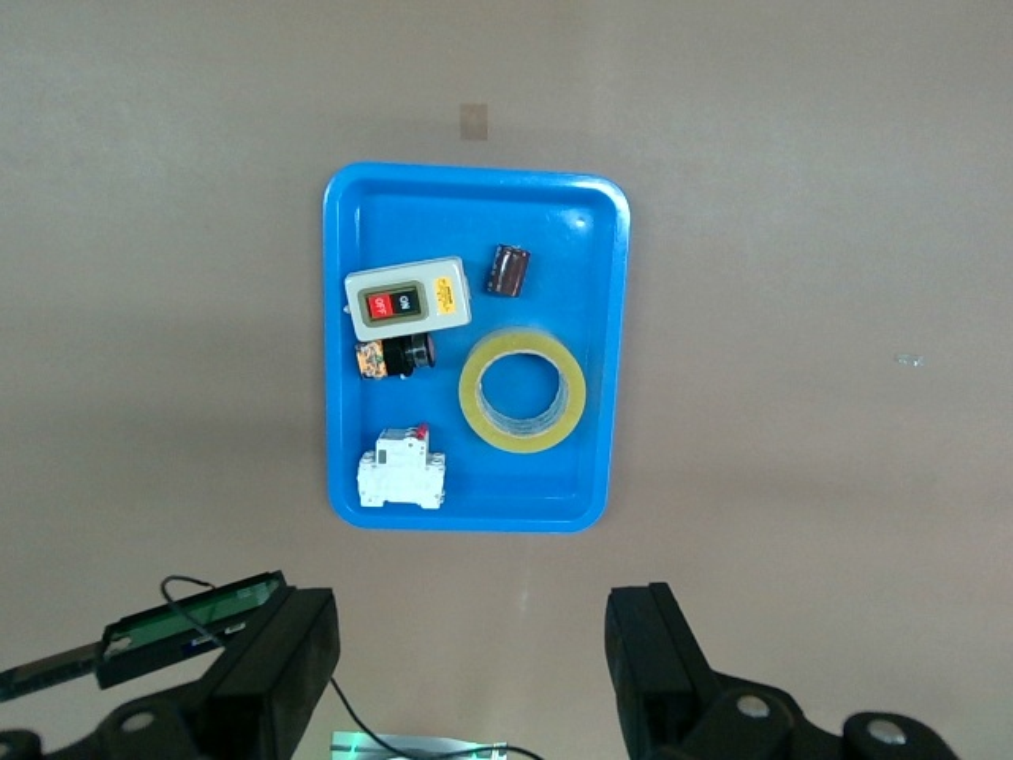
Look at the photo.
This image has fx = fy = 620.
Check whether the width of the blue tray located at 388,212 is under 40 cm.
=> yep
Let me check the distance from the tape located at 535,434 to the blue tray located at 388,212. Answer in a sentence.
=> The distance from the tape located at 535,434 to the blue tray located at 388,212 is 23.8 cm.
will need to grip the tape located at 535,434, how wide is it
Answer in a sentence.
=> In reality, the tape located at 535,434 is 11.0 cm wide.
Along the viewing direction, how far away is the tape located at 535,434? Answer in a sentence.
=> The tape located at 535,434 appears at a camera distance of 55.4 cm.
